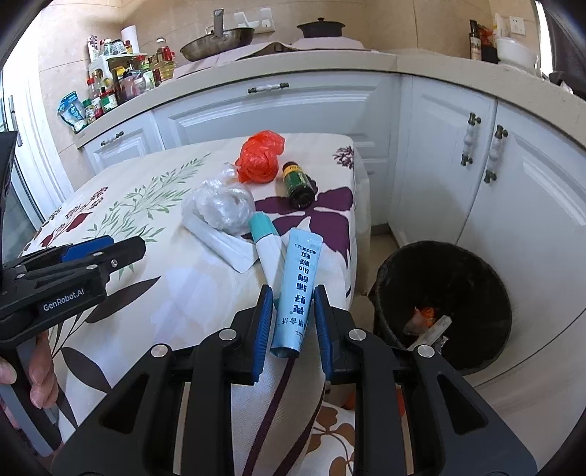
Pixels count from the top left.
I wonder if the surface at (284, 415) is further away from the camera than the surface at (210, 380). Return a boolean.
True
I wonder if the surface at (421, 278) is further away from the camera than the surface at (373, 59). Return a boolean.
False
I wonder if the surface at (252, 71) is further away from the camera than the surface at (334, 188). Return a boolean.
True
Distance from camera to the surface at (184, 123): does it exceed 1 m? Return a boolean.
False
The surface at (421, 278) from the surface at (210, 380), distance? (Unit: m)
0.460 m
